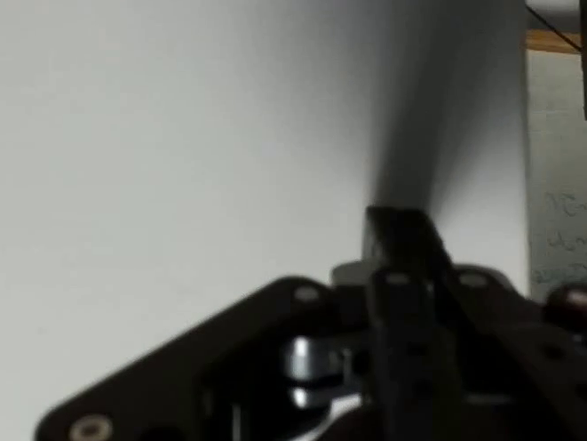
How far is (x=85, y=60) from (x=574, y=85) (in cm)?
151.1

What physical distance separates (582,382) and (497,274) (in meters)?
0.042

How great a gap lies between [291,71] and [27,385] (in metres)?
0.113

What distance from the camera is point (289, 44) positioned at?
16.0 centimetres

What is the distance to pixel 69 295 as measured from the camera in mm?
176

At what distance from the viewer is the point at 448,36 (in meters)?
0.157

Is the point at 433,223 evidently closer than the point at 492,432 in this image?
No

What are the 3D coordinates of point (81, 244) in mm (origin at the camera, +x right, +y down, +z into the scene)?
(-57, 6, 173)

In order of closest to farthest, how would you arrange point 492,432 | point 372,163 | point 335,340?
point 492,432 → point 335,340 → point 372,163

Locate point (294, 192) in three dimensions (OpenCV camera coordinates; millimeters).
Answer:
(0, -7, 169)

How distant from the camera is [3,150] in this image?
168mm

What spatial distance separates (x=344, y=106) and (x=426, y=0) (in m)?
0.032

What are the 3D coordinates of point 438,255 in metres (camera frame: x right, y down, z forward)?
(0.031, 0.007, 0.140)

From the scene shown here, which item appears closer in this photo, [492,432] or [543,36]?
[492,432]

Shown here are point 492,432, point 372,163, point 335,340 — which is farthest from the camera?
point 372,163

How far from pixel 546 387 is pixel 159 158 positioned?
0.360 ft

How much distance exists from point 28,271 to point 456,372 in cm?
12.4

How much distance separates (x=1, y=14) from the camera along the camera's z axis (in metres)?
0.160

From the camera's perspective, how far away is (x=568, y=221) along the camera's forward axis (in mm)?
1461

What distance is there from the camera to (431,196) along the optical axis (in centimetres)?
16.8

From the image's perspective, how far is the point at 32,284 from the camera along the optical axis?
0.576 ft

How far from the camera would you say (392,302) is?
11.7 cm

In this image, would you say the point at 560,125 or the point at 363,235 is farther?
the point at 560,125
